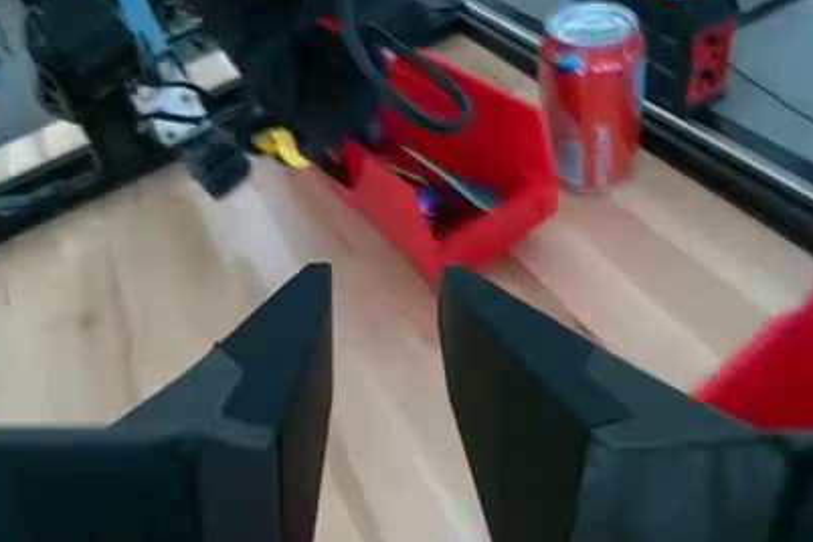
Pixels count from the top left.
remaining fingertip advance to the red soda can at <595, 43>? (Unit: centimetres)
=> about 31.6 cm
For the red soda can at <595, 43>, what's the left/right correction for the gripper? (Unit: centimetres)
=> right by 15.5 cm
